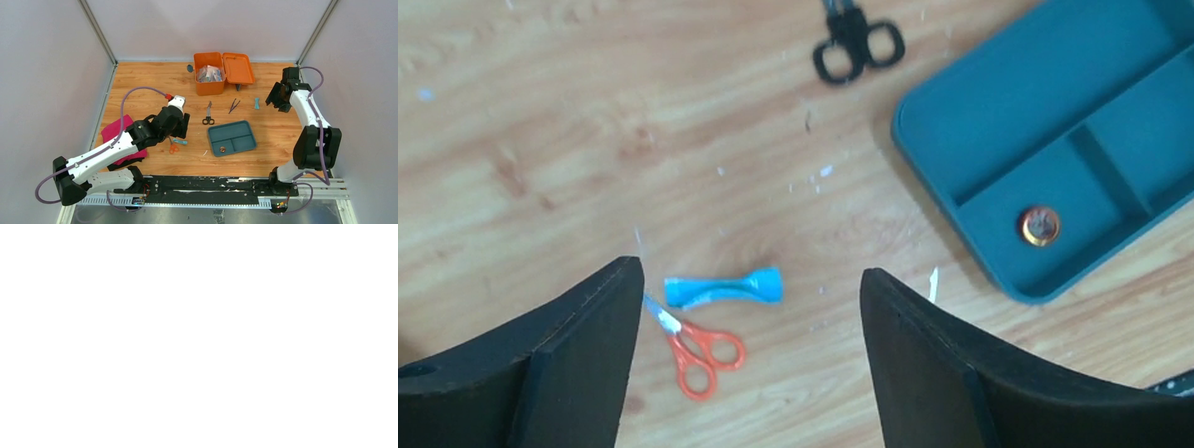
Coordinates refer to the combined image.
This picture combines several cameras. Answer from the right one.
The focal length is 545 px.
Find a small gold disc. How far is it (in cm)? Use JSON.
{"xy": [1036, 224], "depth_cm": 35.7}
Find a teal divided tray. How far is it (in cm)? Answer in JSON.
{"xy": [1078, 88], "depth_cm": 37.0}
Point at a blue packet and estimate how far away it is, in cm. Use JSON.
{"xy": [722, 288], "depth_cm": 34.9}
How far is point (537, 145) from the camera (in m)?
0.360
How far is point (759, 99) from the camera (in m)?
0.365
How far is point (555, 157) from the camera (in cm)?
36.0
